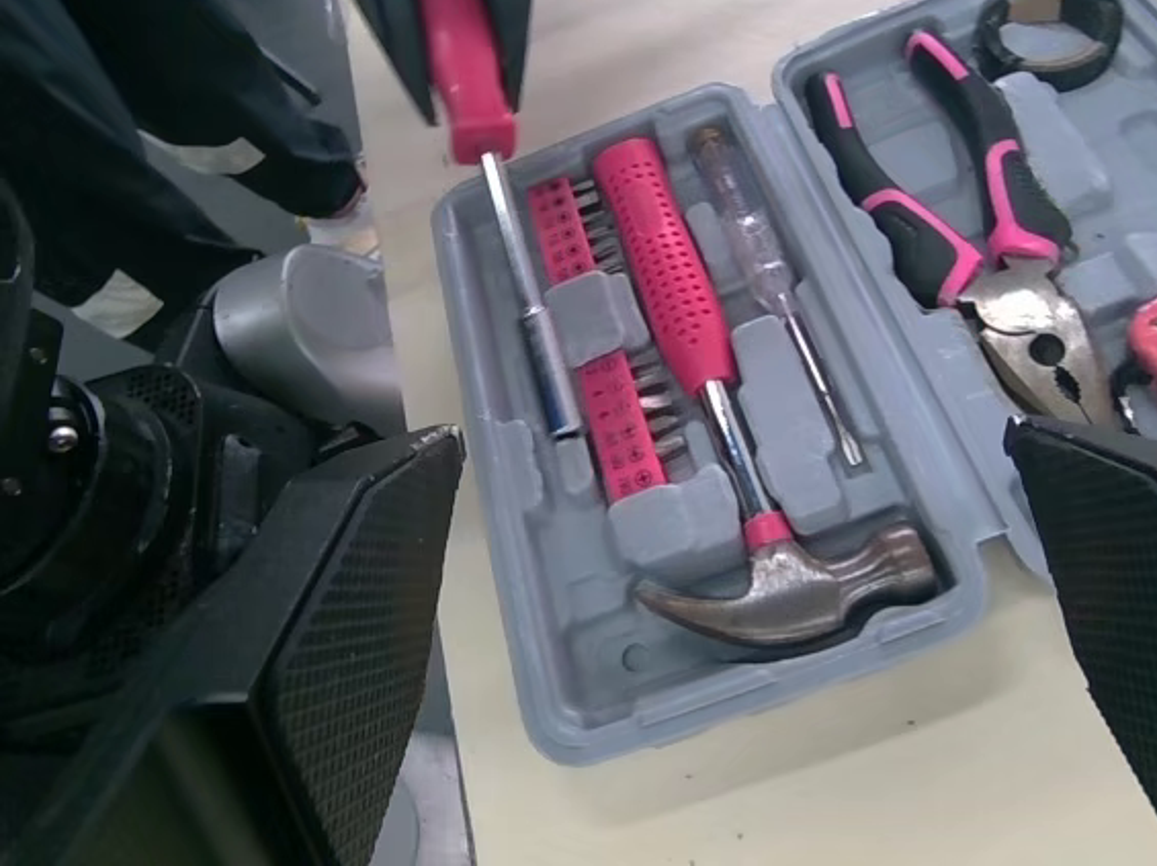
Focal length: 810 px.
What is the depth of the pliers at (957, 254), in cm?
23.3
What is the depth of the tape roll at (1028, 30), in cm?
25.1
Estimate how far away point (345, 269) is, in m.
0.395
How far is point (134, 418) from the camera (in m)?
0.285
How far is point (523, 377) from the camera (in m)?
0.259
